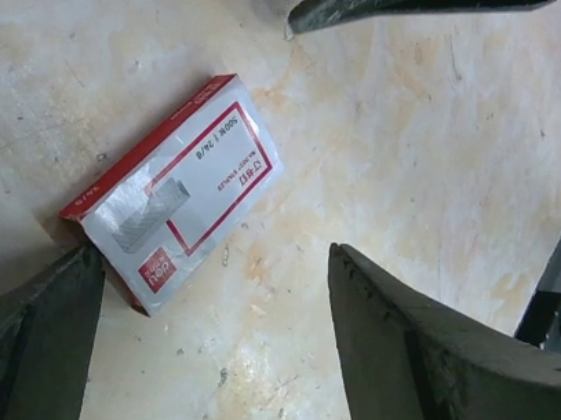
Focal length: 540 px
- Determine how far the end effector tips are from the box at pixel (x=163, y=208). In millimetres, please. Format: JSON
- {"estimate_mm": 20}
